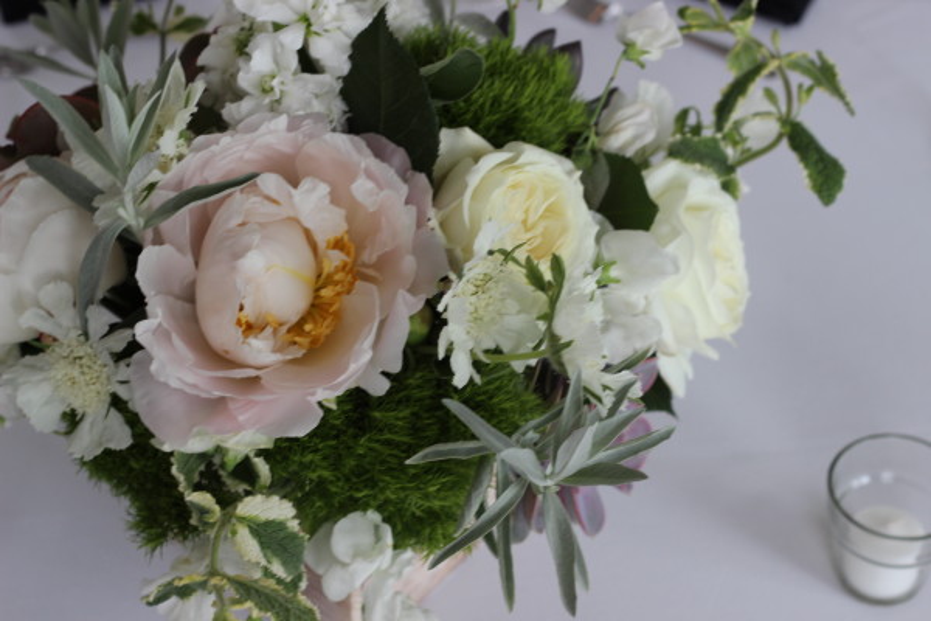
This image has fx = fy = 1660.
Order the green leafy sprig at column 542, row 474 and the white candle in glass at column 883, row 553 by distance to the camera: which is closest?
The green leafy sprig is in front.
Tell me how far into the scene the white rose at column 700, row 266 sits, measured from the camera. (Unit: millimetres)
Its depth is about 635mm.
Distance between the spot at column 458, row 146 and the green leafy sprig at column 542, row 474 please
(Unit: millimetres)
I get 119mm.
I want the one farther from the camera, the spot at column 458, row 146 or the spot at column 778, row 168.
My answer is the spot at column 778, row 168.
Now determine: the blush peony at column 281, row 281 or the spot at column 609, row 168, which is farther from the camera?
The spot at column 609, row 168 is the more distant one.
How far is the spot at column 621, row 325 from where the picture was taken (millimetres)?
I'd say 590mm.
